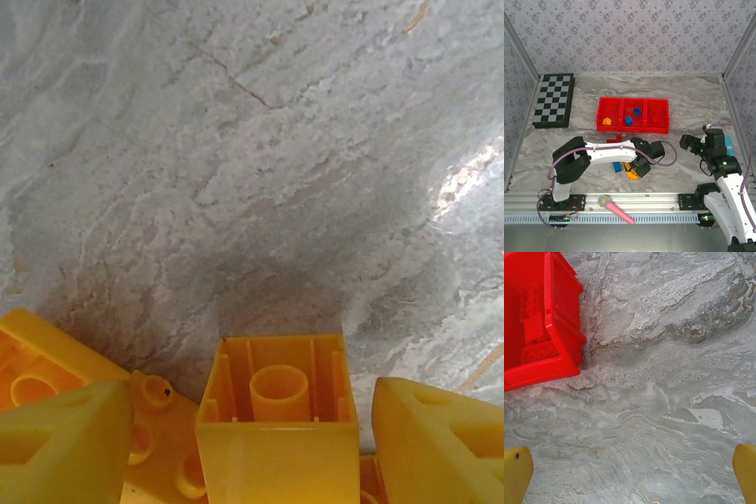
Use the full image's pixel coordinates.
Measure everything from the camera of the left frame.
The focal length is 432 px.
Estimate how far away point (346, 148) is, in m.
0.09
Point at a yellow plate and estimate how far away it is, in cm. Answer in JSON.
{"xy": [20, 378], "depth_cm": 9.9}
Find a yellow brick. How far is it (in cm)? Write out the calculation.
Pixel: (278, 400)
Opposite edges: (198, 419), (356, 419)
Apparent size = 356 - 198 = 158 px
Actual size ≈ 3.0 cm
Distance from the camera = focal length * actual size / apparent size = 432 * 3.0 / 158 = 8.2 cm
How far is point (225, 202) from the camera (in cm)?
10.0
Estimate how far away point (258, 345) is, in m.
0.10
